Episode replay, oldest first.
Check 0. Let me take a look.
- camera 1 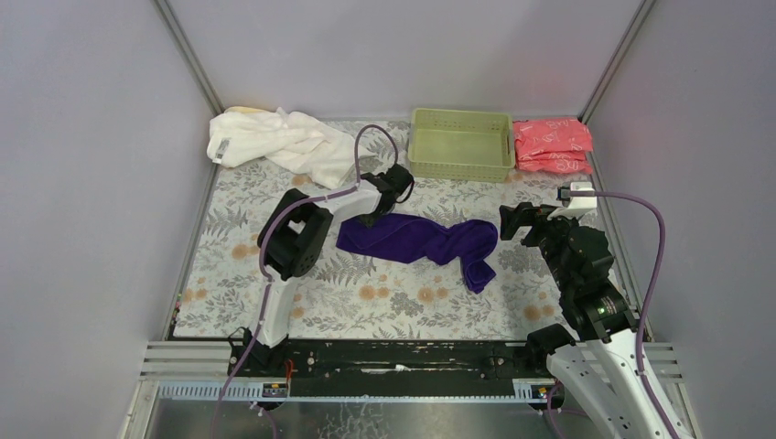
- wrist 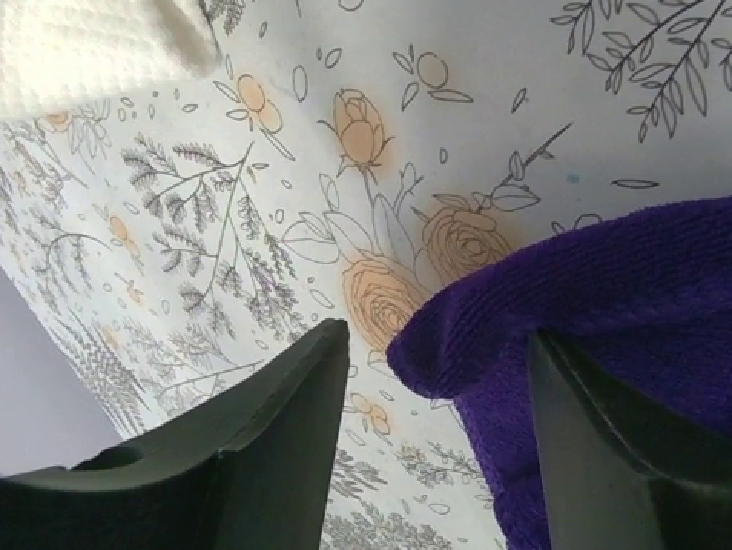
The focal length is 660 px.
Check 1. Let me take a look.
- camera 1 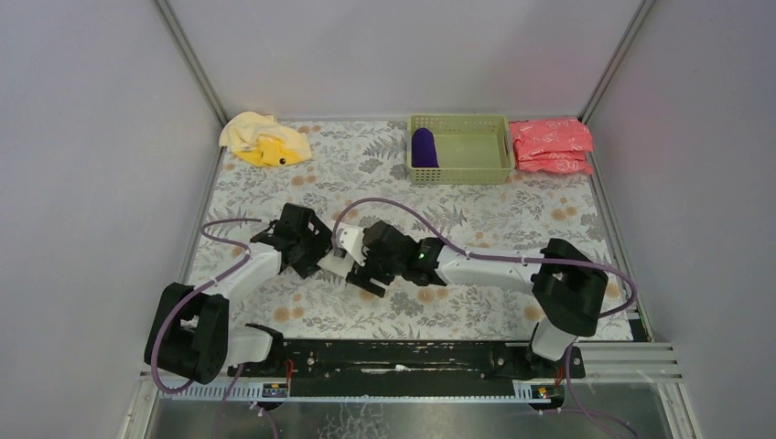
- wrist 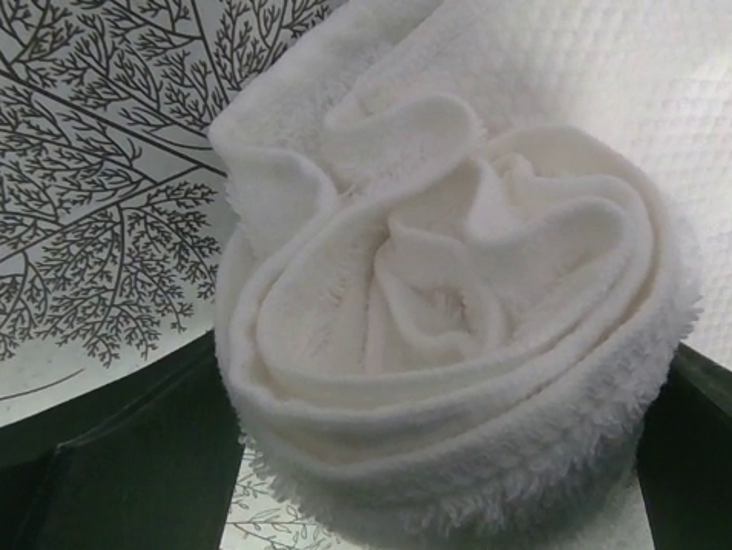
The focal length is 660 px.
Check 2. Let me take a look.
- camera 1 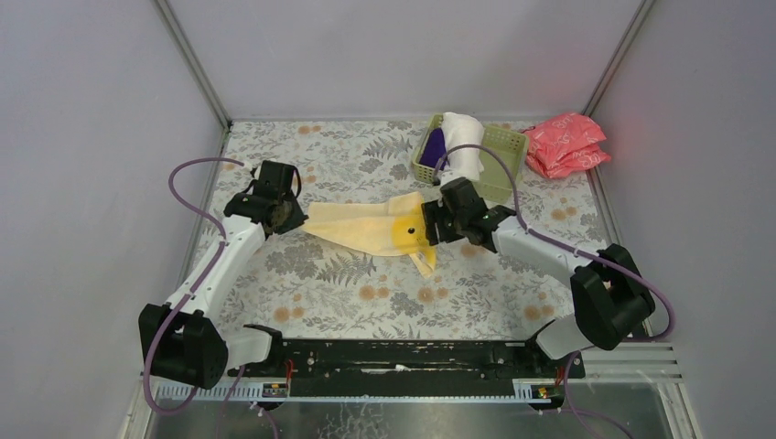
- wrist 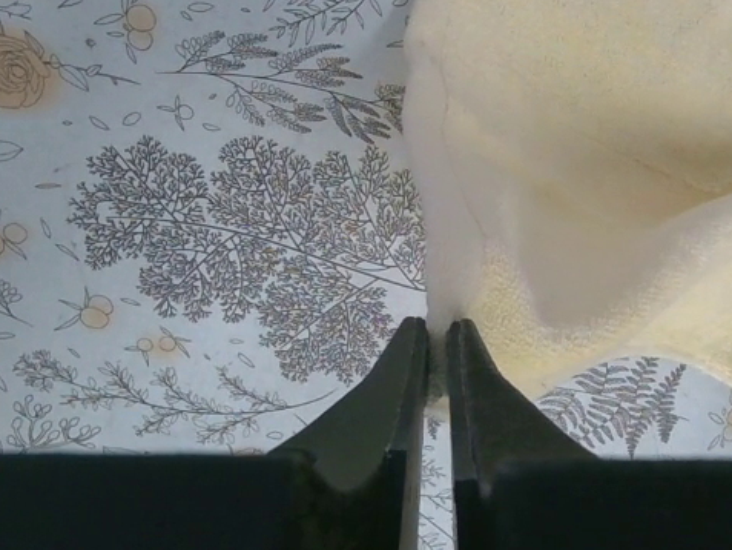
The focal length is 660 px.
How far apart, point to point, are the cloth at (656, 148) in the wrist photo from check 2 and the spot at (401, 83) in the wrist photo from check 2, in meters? roughly 0.116 m
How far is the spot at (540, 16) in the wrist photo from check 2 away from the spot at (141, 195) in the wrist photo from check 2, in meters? roughly 0.175 m
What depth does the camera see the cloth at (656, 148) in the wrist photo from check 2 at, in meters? roughly 0.275 m
